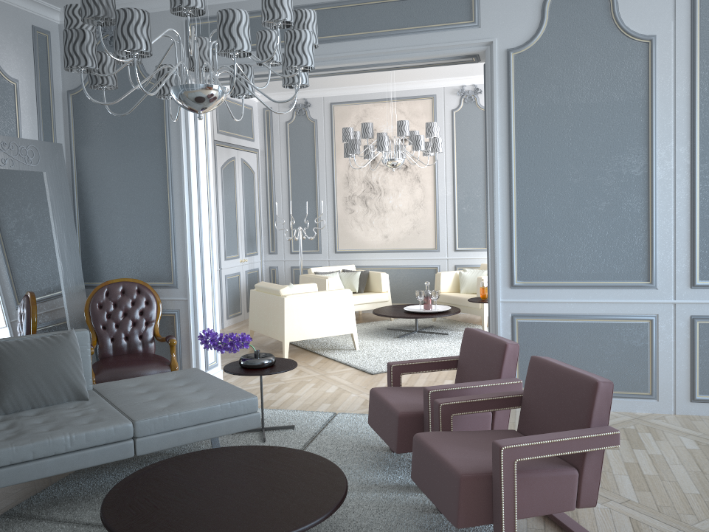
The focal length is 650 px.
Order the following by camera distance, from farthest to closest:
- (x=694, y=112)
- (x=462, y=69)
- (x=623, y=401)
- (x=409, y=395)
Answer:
(x=462, y=69) → (x=623, y=401) → (x=694, y=112) → (x=409, y=395)

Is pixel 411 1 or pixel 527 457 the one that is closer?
pixel 527 457

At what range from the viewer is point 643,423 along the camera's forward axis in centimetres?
372

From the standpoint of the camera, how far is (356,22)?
13.5ft

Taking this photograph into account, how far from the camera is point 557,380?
8.15 feet

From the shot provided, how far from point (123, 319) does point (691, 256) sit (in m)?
3.57

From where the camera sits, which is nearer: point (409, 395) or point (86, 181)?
point (409, 395)

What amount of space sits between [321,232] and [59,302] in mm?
4065

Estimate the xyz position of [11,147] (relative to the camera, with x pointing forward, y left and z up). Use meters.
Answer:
(4.17, 2.21, 0.76)

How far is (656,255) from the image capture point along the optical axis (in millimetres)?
3805

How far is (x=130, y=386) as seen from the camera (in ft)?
11.3

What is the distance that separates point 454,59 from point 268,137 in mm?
4458

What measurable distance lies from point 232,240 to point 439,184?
98.4 inches

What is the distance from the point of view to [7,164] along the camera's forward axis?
4129mm

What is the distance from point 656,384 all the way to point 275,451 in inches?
93.7

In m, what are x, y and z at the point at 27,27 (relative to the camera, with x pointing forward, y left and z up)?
(4.38, 2.22, 1.62)

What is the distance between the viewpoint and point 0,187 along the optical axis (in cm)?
406

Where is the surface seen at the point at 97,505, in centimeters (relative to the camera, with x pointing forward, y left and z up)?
(281, 110, -103)

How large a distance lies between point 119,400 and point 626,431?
2.66 meters

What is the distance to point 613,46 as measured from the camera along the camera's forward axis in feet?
12.4

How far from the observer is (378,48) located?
13.5ft

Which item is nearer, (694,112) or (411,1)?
(694,112)

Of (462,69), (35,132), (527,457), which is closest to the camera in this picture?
(527,457)
